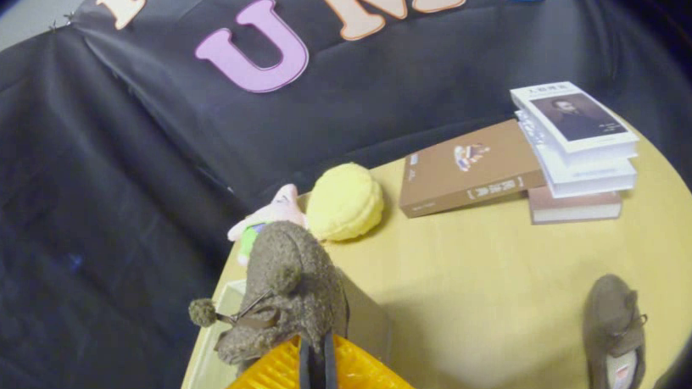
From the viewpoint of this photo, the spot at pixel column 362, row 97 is 0.756 meters away.
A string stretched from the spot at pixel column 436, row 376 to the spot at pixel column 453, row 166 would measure 0.410 meters.
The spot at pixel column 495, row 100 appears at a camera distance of 0.674 meters.
